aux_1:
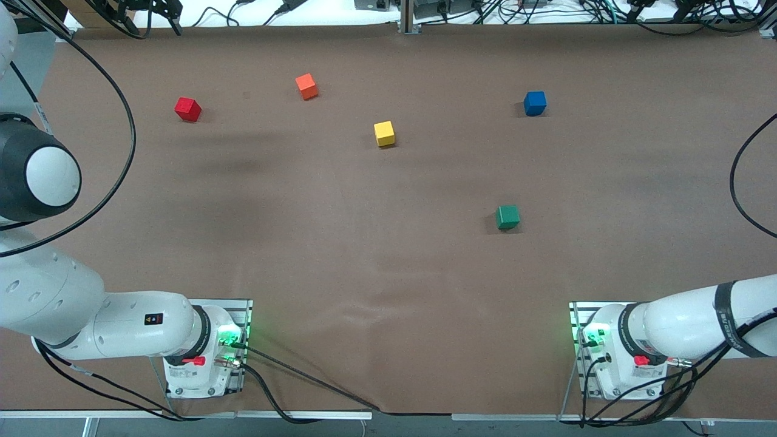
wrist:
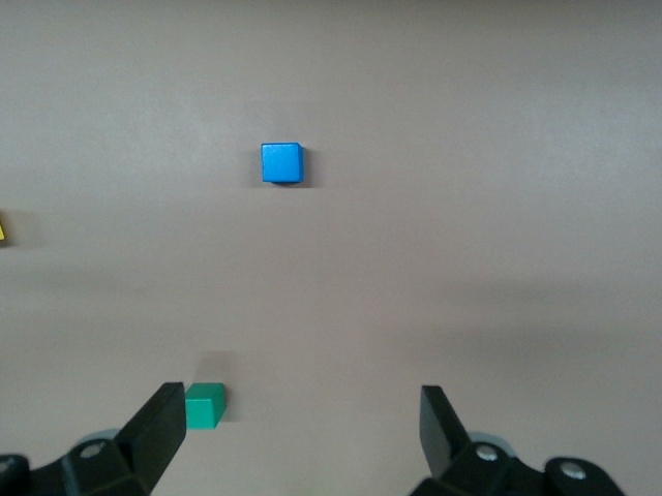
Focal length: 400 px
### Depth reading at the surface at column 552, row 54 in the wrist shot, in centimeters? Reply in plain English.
Looking through the camera, the surface at column 552, row 54 in the wrist shot is about 53.3 cm away.

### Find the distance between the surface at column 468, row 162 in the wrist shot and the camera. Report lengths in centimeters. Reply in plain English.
The depth of the surface at column 468, row 162 in the wrist shot is 56.0 cm.

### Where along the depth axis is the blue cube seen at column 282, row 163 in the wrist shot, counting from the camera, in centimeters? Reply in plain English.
The camera sees the blue cube seen at column 282, row 163 in the wrist shot at a depth of 52.1 cm.

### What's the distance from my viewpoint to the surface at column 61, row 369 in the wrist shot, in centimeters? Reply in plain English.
The camera is separated from the surface at column 61, row 369 in the wrist shot by 63.6 cm.

